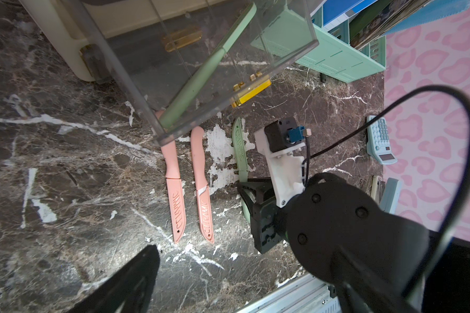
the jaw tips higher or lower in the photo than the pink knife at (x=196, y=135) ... lower
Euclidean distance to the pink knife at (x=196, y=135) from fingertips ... 0.195 m
